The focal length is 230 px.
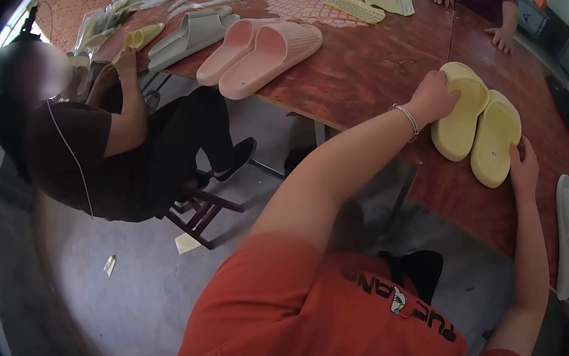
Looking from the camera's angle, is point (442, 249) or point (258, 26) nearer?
point (258, 26)

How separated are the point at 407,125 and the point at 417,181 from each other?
8.5 cm

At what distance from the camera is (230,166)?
0.962 meters

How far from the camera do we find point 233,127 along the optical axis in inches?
49.65

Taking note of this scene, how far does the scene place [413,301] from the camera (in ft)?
0.712

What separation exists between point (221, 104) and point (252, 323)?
69.6 centimetres

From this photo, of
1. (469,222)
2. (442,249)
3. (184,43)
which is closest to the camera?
(469,222)

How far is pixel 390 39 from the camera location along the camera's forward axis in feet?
1.281

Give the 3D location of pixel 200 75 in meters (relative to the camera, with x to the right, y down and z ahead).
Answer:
(-0.175, -0.211, 0.406)

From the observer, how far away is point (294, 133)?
4.301 ft

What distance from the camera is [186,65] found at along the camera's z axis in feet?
1.569

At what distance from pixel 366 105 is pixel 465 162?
190mm

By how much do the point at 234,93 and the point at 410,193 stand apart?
1.101 ft

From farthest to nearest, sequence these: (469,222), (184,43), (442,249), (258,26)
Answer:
(442,249) → (184,43) → (258,26) → (469,222)

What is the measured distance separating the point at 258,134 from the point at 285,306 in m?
1.099

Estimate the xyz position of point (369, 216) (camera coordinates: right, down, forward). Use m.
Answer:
(0.378, 0.172, 0.950)

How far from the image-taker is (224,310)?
5.68 inches

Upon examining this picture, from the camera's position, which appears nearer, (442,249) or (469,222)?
(469,222)

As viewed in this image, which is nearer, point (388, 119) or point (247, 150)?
point (388, 119)

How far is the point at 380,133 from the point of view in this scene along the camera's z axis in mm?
247

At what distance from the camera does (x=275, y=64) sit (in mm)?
388

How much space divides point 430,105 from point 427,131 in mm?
49

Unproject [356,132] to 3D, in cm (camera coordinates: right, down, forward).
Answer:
(8.4, -5.5, 25.4)
